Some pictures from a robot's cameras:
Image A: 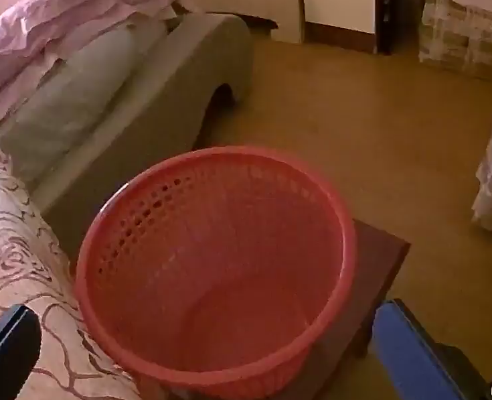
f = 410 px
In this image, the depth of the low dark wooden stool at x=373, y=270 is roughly 46.1 centimetres.
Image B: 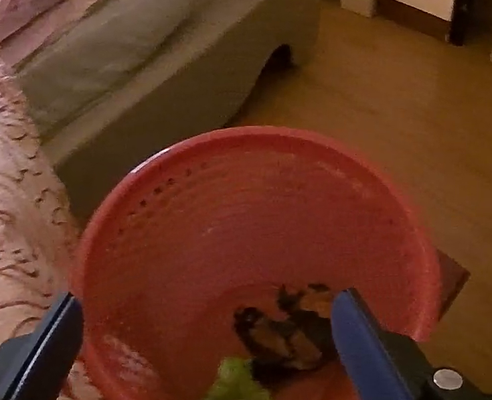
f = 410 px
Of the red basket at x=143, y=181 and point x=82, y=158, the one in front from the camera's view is the red basket at x=143, y=181.
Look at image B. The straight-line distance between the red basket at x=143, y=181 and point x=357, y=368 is 20.2 centimetres.
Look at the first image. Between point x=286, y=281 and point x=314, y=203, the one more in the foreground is point x=314, y=203.
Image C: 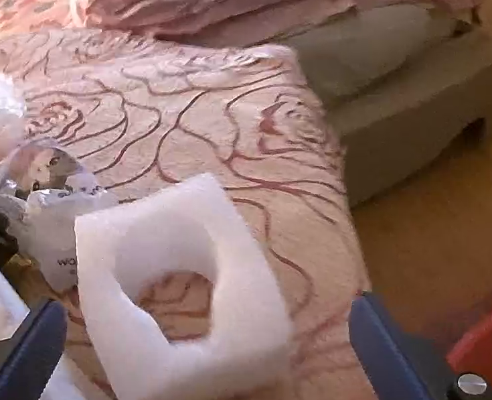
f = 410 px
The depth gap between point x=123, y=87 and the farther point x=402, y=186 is 68.5 centimetres.
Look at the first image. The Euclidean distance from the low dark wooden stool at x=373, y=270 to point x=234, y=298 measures 16.4 centimetres.
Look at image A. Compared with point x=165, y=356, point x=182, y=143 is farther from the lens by 70.7 centimetres.
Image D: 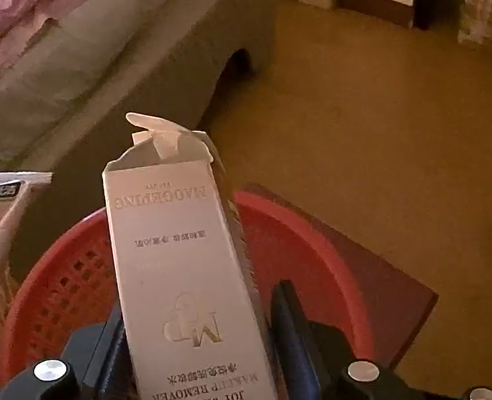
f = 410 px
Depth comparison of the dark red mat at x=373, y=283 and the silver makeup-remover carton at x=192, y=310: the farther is the dark red mat.
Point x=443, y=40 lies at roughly 117.2 centimetres from the camera.
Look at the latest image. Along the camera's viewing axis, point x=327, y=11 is 132.3 centimetres out.
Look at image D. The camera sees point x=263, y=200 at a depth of 23.8 centimetres.
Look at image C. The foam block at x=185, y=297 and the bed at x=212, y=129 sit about 10.8 centimetres from each other.
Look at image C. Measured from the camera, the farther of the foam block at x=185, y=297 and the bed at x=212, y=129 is the bed.
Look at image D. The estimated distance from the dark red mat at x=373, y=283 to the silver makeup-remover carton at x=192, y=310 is 33.1 centimetres.
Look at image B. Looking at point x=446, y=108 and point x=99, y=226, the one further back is point x=446, y=108.
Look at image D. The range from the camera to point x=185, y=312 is 9.5 centimetres.
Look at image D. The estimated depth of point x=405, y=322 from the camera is 36.3 centimetres.
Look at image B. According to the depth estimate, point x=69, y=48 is 68.5 centimetres from the camera.
